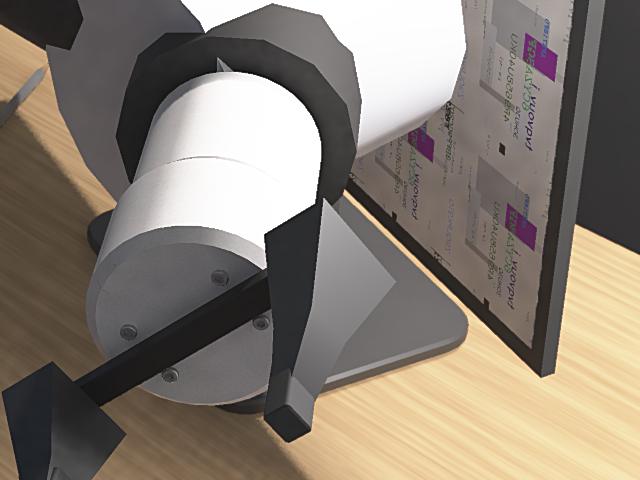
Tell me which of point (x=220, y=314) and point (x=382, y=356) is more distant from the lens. Point (x=382, y=356).
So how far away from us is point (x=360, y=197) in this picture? 0.865 m.
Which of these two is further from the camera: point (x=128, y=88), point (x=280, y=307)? Point (x=128, y=88).
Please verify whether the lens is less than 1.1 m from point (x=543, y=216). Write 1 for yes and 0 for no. 1
